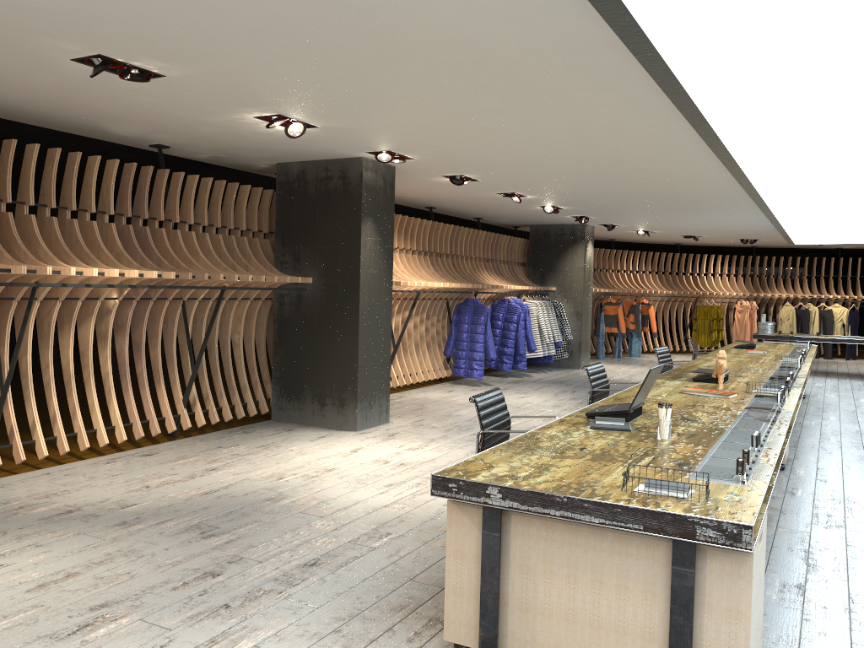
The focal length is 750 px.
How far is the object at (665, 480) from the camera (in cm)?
274.4
